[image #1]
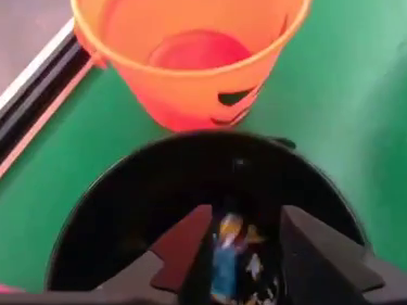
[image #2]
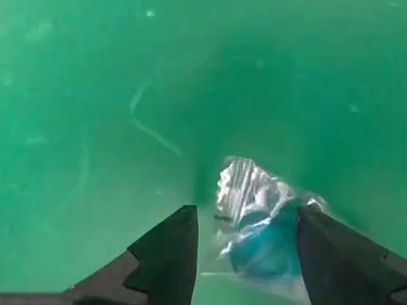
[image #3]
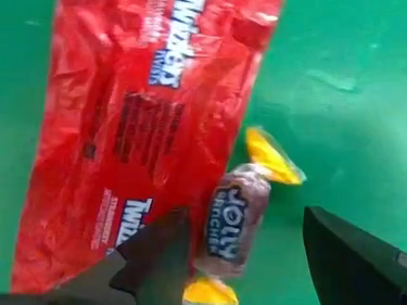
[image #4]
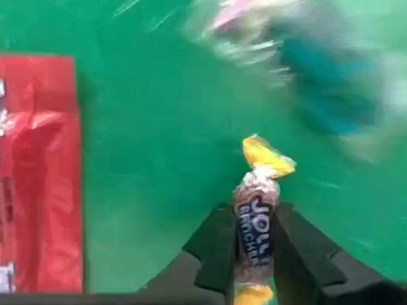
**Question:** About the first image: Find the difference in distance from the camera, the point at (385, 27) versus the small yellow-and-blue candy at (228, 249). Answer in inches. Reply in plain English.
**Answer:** Around 3.3 in deeper.

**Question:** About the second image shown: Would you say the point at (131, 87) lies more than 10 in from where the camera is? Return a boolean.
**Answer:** False

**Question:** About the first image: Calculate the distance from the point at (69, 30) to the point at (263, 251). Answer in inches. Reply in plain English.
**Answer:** Roughly 10.4 in.

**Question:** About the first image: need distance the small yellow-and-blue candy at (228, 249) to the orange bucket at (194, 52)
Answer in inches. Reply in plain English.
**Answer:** That's roughly 7.0 in.

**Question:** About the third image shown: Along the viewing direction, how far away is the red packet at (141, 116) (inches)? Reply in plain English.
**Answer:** Its depth is about 3.8 in.

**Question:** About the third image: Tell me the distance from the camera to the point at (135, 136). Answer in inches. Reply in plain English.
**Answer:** Around 3.8 in.

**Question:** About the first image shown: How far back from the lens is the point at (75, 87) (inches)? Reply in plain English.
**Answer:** I'd say 12.8 in.

